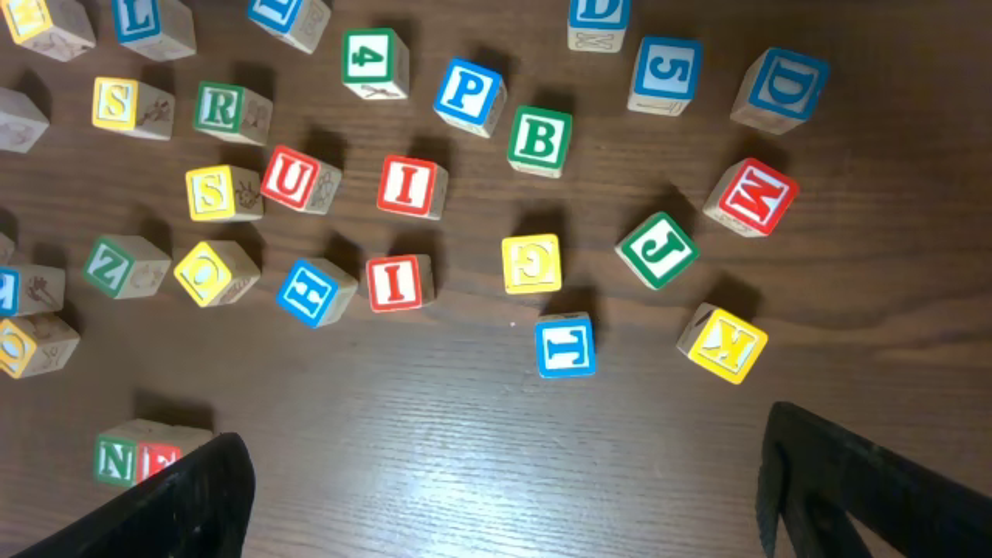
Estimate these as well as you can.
Q: How far do you reckon the green-edged cube at (659,250) is from the yellow-faced cube at (532,254), in cm?
A: 6.6 cm
Q: How broad is the green-edged cube at (659,250), in cm?
A: 3.1 cm
Q: Tell me how wide the yellow-faced cube at (532,254) is. [cm]
A: 2.9 cm
